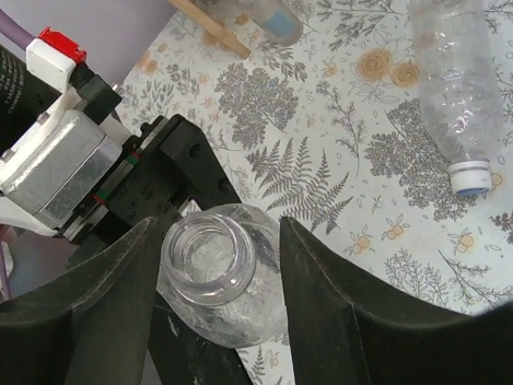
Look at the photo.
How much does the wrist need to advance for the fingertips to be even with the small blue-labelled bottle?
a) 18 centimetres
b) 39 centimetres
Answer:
b) 39 centimetres
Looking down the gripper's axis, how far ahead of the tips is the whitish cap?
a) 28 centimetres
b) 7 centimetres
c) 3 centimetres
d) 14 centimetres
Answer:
d) 14 centimetres
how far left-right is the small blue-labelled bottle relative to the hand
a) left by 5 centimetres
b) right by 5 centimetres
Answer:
b) right by 5 centimetres
